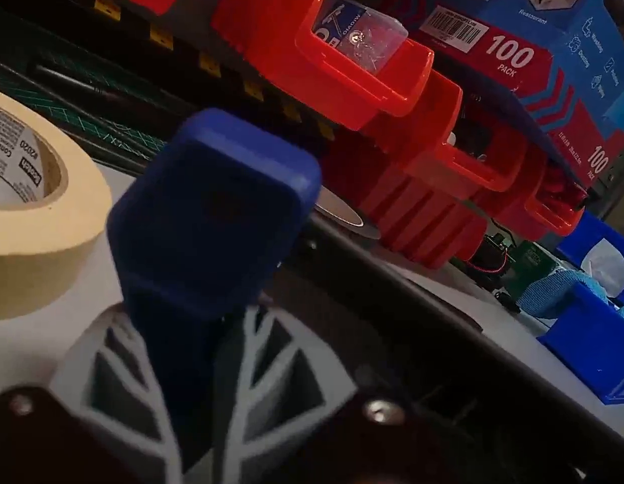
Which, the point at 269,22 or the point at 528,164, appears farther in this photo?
the point at 528,164

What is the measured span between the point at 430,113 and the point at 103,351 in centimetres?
31.6

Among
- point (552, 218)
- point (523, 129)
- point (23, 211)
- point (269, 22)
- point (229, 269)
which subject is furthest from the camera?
point (552, 218)

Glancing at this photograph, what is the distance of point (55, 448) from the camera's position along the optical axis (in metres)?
0.067

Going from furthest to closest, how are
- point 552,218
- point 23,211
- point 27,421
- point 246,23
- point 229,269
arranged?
1. point 552,218
2. point 246,23
3. point 23,211
4. point 229,269
5. point 27,421

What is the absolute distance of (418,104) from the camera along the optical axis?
14.41 inches

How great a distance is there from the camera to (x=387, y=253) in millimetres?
470

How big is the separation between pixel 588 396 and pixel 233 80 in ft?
1.579

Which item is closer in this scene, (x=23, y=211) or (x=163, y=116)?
(x=23, y=211)

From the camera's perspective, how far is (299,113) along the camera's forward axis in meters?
0.595

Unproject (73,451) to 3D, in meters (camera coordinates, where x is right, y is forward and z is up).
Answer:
(-0.033, 0.067, -0.031)

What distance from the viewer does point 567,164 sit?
1.376ft

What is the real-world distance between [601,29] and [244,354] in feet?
1.185

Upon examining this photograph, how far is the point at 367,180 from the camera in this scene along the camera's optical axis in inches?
17.47

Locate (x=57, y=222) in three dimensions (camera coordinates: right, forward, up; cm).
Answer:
(-7.1, 12.9, 0.4)

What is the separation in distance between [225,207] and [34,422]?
0.048m

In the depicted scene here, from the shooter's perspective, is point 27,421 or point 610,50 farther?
point 610,50

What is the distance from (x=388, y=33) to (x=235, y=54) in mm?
256

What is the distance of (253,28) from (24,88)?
14.8 centimetres

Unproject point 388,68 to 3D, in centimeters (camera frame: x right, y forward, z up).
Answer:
(5.4, 32.7, 11.4)

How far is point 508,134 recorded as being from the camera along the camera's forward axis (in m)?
0.408

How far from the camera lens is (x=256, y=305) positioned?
4.19 inches

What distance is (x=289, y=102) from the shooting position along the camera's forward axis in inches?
23.41
